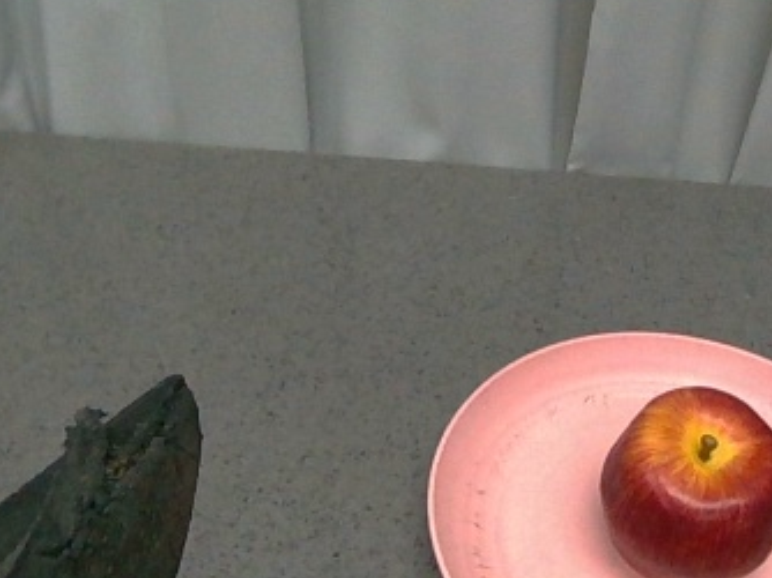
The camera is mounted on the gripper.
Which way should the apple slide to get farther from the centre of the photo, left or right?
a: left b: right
b
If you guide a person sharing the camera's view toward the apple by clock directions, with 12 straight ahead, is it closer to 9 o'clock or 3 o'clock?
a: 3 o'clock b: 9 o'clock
a
